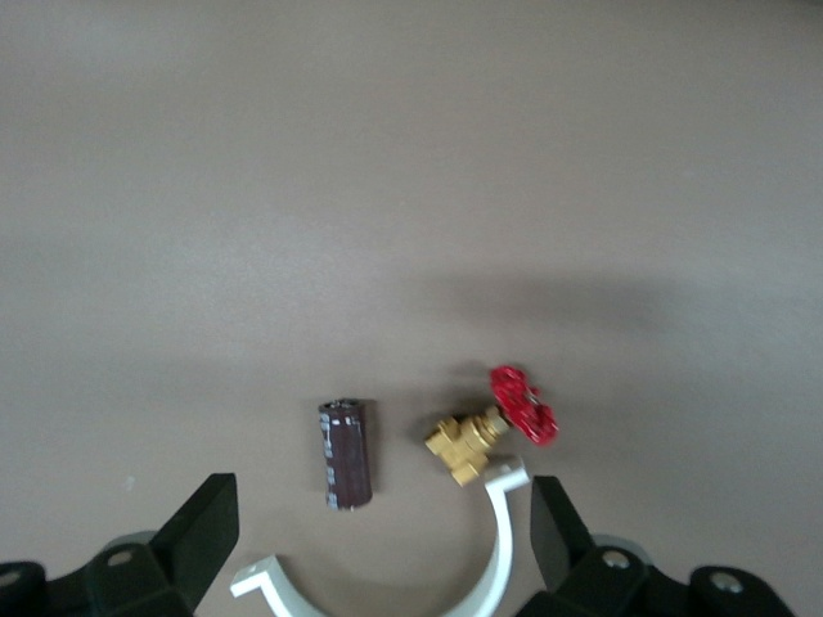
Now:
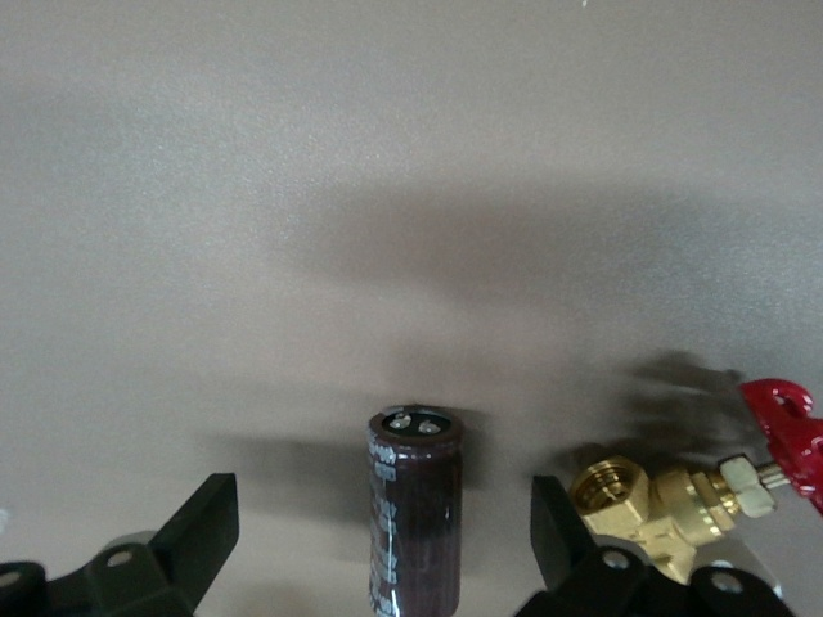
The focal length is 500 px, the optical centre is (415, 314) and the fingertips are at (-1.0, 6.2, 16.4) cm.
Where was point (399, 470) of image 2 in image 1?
[332, 426]
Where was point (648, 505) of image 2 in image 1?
[454, 435]
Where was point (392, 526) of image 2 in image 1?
[330, 453]
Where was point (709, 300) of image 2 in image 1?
[483, 333]
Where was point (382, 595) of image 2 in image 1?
[329, 492]
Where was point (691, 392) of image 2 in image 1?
[482, 380]
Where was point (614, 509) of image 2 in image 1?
[438, 437]
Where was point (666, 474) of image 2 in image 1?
[463, 419]
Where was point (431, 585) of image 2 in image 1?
[353, 482]
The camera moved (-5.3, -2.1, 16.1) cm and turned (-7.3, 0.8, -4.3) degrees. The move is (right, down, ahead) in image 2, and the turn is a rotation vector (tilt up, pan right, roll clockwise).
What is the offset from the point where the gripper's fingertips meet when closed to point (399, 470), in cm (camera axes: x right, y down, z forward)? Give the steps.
Match in image 1: (332, 426)
Lens distortion: small
Corrected for the turn = (332, 426) rotated by (7.3, -0.8, 4.3) degrees = (321, 354)
Shift in y = 354 - 470 = -116 px
Pixels from centre = 354 - 314 = 40 px
Depth = (focal length · move down - pixels from centre · move ahead) / shift = (500 · (-2.1) - 40 · 16.1) / (-116) = (-1050 - 644) / (-116) = -1694 / (-116) = 14.6 cm
Right of the camera = (x - centre x) · depth / focal length = (399 - 415) · 14.6 / 500 = -0.5 cm
Down from the camera = (y - centre y) · depth / focal length = (470 - 314) · 14.6 / 500 = 4.6 cm
Offset = (right, down, depth) - fingertips = (-0.5, 4.6, 14.6) - (-1.0, 6.2, 16.4) = (0.5, -1.6, -1.8) cm
Would closing now pinch that exact spot? maybe
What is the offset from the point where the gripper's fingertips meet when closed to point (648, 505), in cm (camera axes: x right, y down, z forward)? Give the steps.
Match in image 1: (454, 435)
Lens distortion: small
Corrected for the turn = (454, 435) rotated by (7.3, -0.8, 4.3) degrees = (440, 371)
Shift in x = 440 - 648 = -208 px
Pixels from centre = 440 - 415 = 25 px
Depth = (focal length · move right - pixels from centre · move ahead) / shift = (500 · (-5.3) - 25 · 16.1) / (-208) = (-2650 - 402.5) / (-208) = -3052.5 / (-208) = 14.7 cm
Right of the camera = (x - centre x) · depth / focal length = (648 - 415) · 14.7 / 500 = 6.9 cm
Down from the camera = (y - centre y) · depth / focal length = (505 - 314) · 14.7 / 500 = 5.6 cm
Offset = (right, down, depth) - fingertips = (6.9, 5.6, 14.7) - (-1.0, 6.2, 16.4) = (7.9, -0.6, -1.7) cm
Would closing now pinch that exact spot? no
